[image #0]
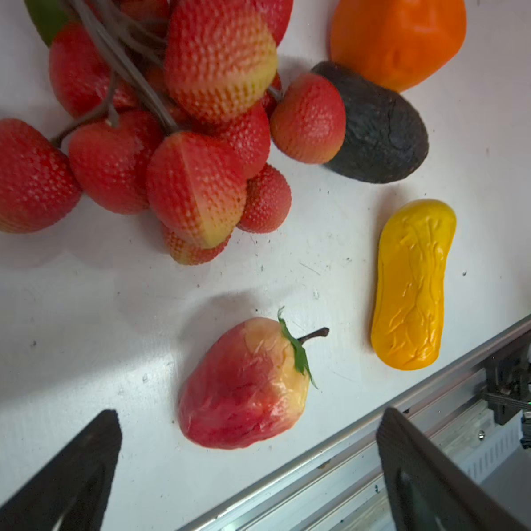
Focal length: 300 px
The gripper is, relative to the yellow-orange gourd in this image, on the left.
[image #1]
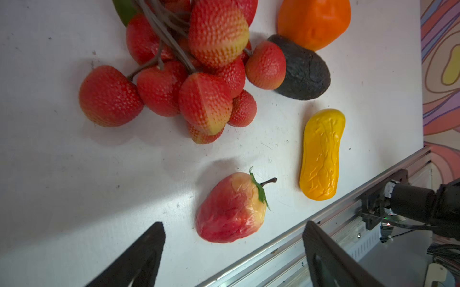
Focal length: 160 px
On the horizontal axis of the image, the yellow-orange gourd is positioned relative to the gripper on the right.
